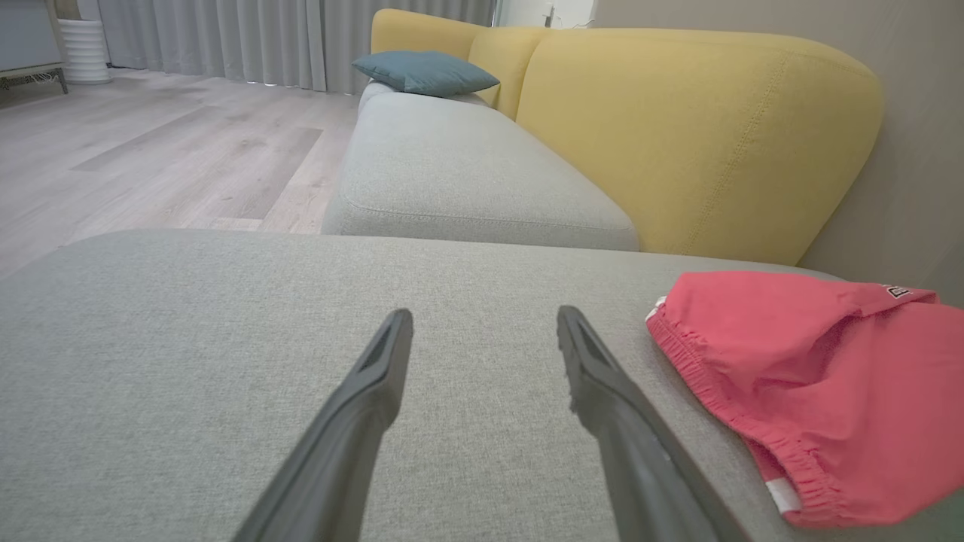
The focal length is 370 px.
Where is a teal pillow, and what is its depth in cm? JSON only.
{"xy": [425, 71], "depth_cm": 147.3}
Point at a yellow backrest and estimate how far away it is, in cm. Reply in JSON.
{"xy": [678, 128], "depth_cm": 65.5}
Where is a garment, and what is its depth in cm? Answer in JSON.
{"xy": [813, 376], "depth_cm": 23.4}
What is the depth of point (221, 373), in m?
0.21
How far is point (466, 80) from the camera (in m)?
1.56
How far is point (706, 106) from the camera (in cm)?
60.0
